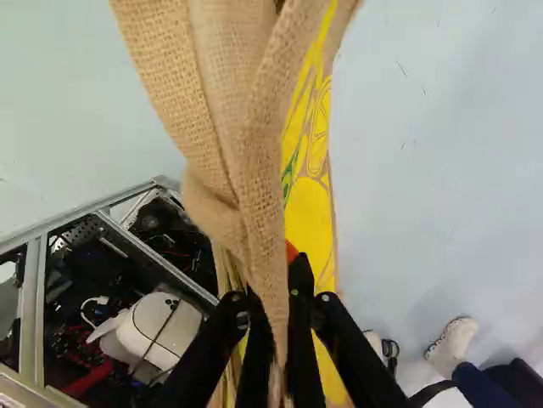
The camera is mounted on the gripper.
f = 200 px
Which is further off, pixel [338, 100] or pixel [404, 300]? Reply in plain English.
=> Pixel [404, 300].
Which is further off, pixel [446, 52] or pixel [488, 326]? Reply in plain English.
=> Pixel [488, 326].
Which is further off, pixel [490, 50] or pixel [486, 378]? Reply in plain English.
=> Pixel [486, 378].
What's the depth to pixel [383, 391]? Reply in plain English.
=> Approximately 7.8 cm.
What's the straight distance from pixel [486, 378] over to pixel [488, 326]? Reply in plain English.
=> Close to 27.4 cm.
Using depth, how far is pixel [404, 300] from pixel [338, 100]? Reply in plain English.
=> The distance is about 81.3 cm.
